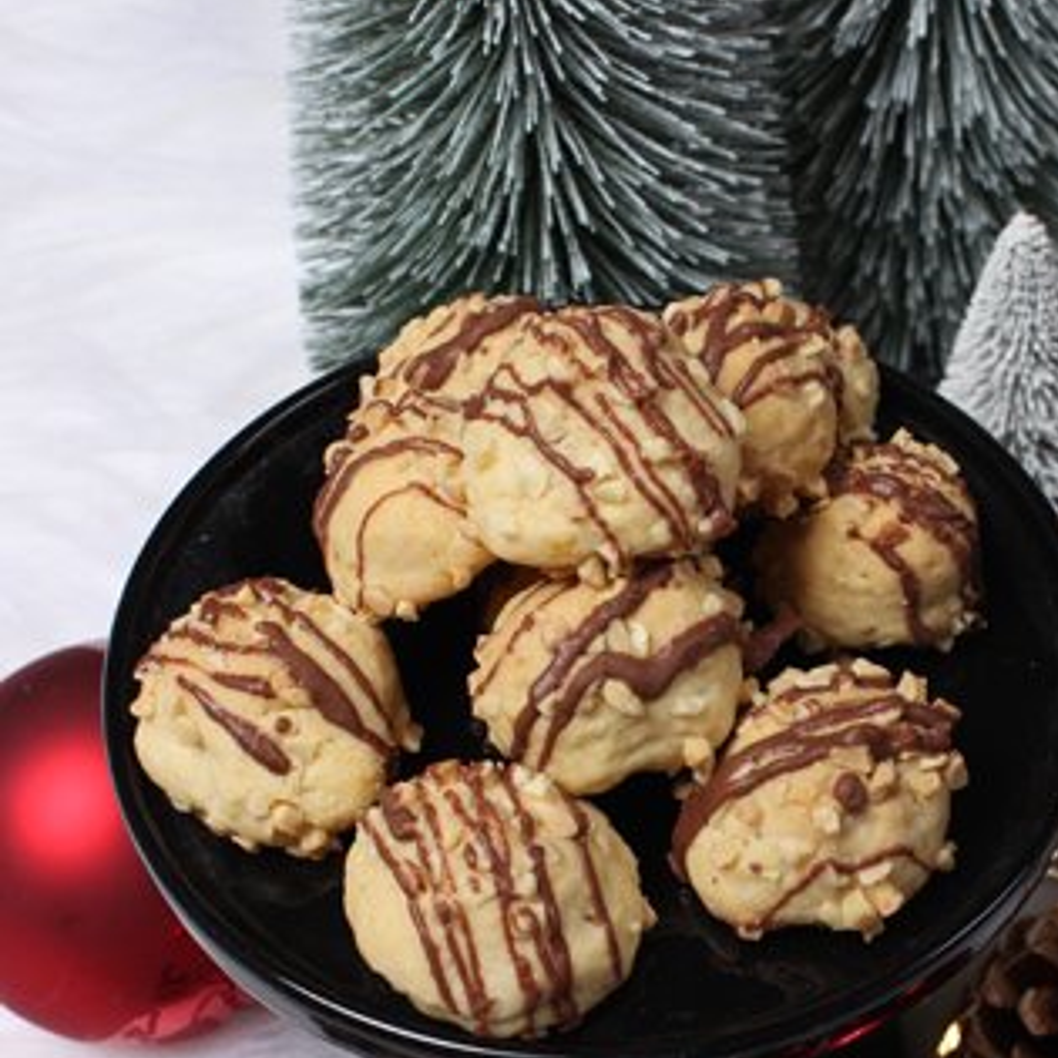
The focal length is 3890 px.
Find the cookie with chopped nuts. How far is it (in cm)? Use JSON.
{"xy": [495, 898], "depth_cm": 63.1}
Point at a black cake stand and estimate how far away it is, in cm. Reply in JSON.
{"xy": [703, 1009], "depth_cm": 63.8}
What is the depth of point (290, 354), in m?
0.90
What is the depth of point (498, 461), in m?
0.64
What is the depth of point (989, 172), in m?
0.85
